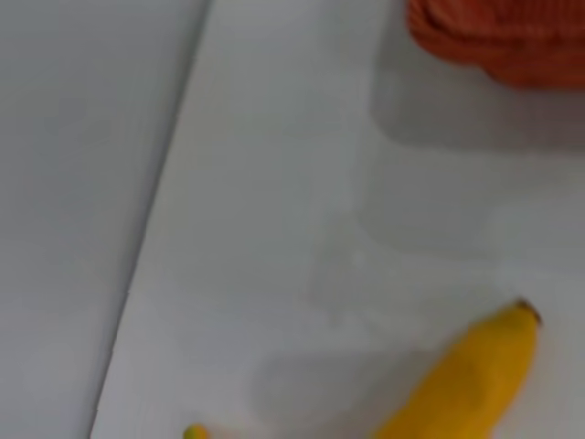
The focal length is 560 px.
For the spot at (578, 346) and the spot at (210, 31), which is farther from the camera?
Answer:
The spot at (210, 31)
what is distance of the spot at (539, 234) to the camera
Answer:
28.0 cm
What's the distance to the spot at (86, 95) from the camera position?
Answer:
39.3 cm
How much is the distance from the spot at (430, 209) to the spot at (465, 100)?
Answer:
6.3 cm
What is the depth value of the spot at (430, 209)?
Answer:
30.4 cm
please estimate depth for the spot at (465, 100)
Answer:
30.7 cm
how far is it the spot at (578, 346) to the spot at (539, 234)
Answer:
5.5 cm
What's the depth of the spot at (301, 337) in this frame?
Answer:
31.3 cm
